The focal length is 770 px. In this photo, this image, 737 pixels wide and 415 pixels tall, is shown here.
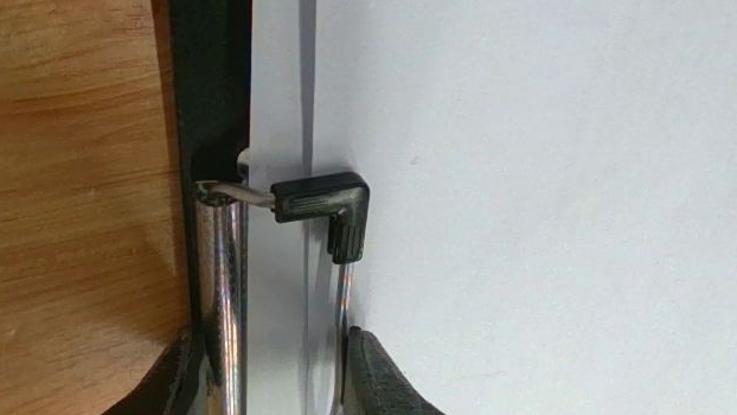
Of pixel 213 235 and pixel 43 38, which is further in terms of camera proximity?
pixel 213 235

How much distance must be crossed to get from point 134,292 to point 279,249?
0.027m

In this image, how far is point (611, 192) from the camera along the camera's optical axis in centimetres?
19.1

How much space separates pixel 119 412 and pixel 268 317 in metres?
0.051

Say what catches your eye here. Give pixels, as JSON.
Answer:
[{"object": "silver clip", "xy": [223, 353]}]

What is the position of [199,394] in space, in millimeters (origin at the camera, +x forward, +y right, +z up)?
(104, -24, -26)

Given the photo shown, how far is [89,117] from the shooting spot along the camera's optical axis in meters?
0.112

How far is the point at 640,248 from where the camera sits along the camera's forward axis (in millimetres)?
213

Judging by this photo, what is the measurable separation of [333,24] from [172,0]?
26mm

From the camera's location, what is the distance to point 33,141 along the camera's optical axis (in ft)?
0.359

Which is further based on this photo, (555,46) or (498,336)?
(498,336)

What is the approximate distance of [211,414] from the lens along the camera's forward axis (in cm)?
15.5

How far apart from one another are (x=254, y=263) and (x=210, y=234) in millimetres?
11

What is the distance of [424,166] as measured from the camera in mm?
151

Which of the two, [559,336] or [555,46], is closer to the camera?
[555,46]

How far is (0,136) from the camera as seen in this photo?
10.6 centimetres

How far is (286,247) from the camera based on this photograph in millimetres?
139

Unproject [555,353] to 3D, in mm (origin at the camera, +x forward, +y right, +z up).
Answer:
(221, 52, -41)
